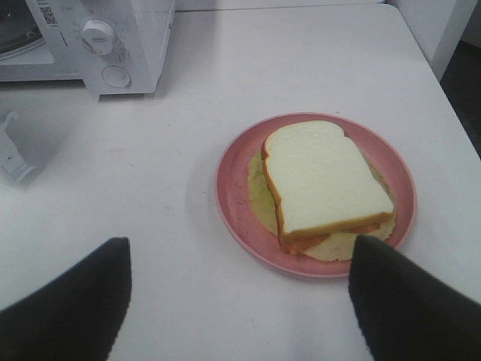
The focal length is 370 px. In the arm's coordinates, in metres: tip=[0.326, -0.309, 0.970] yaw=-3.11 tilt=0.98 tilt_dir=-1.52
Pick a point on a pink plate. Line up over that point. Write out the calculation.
Pink plate: pixel (239, 218)
Spot straight below the gripper: below the image
Error right in the image ≈ -0.002 m
Error up in the image ≈ 0.141 m
Image right, in the arm's axes = (cos(yaw), sin(yaw)) = (cos(-3.11), sin(-3.11)) = (-1.000, -0.032)
Image up, in the arm's axes = (-sin(yaw), cos(yaw)) = (0.032, -1.000)
Move = error right × image right + error up × image up = -0.002 × (-1.000, -0.032) + 0.141 × (0.032, -1.000) = (0.007, -0.141) m
New position = tip + move = (0.326, -0.309) + (0.007, -0.141) = (0.333, -0.450) m
Length of the move = √(0.007² + (-0.141)²) = 0.141 m
Lined up before moving (within 0.02 m)? 0.141 ≥ 0.02, so no
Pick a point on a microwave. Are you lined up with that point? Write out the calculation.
Microwave: pixel (104, 43)
Spot straight below the gripper: below the image
Error right in the image ≈ -0.157 m
Error up in the image ≈ 0.327 m
Image right, in the arm's axes = (cos(yaw), sin(yaw)) = (cos(-3.11), sin(-3.11)) = (-1.000, -0.032)
Image up, in the arm's axes = (-sin(yaw), cos(yaw)) = (0.032, -1.000)
Move = error right × image right + error up × image up = -0.157 × (-1.000, -0.032) + 0.327 × (0.032, -1.000) = (0.167, -0.322) m
New position = tip + move = (0.326, -0.309) + (0.167, -0.322) = (0.493, -0.631) m
Length of the move = √(0.167² + (-0.322)²) = 0.363 m
Lined up (within 0.02 m)? 0.363 ≥ 0.02, so no
